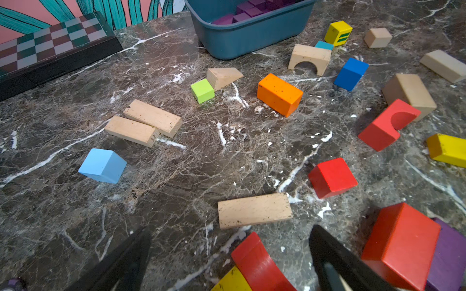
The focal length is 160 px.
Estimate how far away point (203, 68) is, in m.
0.313
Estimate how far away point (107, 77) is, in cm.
31.4
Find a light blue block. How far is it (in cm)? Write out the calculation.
Location: (103, 164)
Edge pixels: (96, 180), (110, 150)
Span in the image = sqrt((110 - 96)^2 + (180 - 150)^2) = 33 px
Real span ≈ 3.7 cm
Distance = focal length * real span / span in the image = 160 * 3.7 / 33 = 17.9 cm
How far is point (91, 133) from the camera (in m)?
0.250
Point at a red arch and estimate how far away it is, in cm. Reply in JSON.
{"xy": [256, 262], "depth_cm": 14.7}
